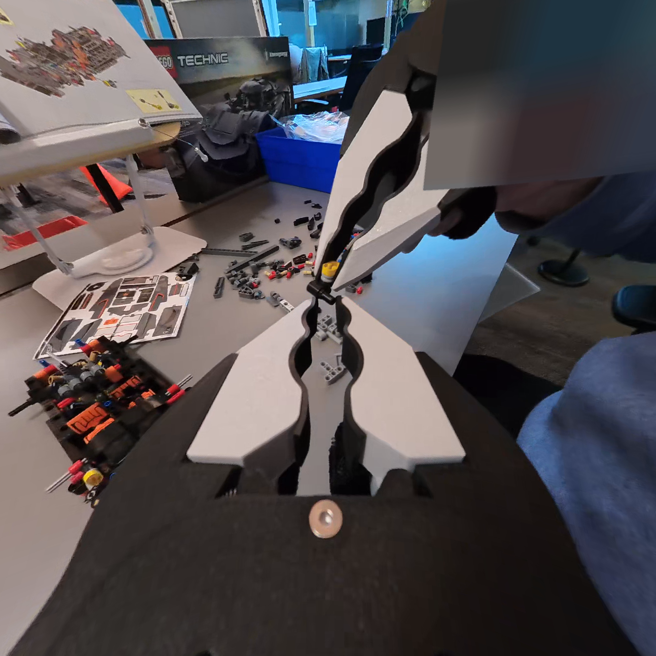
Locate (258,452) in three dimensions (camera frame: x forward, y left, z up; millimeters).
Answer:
(64, 16, -29)

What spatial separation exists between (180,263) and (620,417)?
20.93 inches

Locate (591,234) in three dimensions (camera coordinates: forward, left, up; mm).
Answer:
(213, -204, 72)

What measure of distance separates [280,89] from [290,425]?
889 millimetres

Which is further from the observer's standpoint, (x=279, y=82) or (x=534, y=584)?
(x=279, y=82)

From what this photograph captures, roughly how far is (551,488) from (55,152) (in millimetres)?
575

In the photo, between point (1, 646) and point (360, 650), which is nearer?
point (360, 650)

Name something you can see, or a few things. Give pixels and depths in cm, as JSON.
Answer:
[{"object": "instruction booklet", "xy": [71, 71], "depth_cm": 33.8}, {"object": "black pin", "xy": [321, 292], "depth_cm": 14.7}, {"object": "white stand", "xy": [117, 255], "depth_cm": 44.7}]

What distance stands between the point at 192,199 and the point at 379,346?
69.4 cm

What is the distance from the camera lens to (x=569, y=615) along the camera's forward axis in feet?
0.13

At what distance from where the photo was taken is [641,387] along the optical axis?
176 millimetres

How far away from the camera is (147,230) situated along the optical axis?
484mm

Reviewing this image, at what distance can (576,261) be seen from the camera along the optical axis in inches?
65.42

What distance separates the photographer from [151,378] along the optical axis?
0.26m

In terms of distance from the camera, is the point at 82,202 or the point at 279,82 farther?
the point at 82,202

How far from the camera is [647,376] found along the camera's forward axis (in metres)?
0.18

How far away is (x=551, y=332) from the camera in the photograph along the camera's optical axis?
1.28 metres

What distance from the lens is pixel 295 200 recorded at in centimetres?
61.2
